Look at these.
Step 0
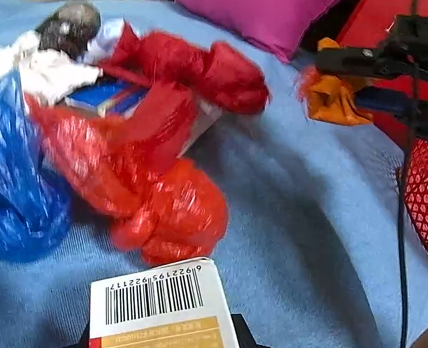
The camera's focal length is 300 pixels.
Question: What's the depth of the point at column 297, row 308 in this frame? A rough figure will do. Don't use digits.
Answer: Fifteen centimetres

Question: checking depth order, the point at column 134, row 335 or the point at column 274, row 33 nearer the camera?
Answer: The point at column 134, row 335

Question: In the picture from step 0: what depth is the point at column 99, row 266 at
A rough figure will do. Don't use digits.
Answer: Fourteen centimetres

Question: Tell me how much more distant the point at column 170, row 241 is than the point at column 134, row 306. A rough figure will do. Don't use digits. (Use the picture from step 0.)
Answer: Five centimetres

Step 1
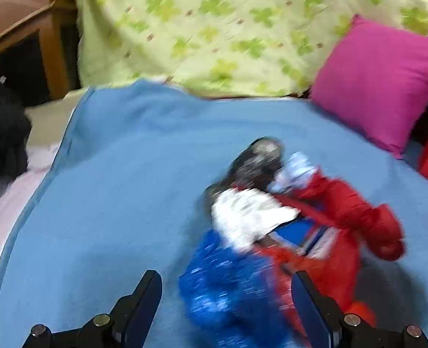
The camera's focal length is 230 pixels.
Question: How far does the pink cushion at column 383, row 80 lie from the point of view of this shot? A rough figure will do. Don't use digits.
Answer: Thirty-eight centimetres

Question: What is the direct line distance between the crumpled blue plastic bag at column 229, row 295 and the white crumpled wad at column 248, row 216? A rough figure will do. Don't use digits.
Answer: Seven centimetres

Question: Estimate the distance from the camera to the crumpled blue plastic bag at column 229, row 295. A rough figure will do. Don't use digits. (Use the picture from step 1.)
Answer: Fourteen centimetres

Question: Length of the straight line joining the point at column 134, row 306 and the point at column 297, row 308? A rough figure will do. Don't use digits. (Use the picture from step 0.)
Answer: Eleven centimetres

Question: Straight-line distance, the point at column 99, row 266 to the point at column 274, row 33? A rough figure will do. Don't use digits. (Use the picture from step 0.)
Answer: Forty-eight centimetres

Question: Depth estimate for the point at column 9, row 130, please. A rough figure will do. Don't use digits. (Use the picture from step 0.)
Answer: Ten centimetres

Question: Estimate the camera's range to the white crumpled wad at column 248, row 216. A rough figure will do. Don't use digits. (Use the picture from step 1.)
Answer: Eighteen centimetres

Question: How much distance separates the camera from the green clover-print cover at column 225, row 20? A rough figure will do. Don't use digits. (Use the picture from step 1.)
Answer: Seventy-five centimetres

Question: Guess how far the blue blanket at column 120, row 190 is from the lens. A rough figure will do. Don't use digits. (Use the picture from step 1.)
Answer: Thirty-two centimetres

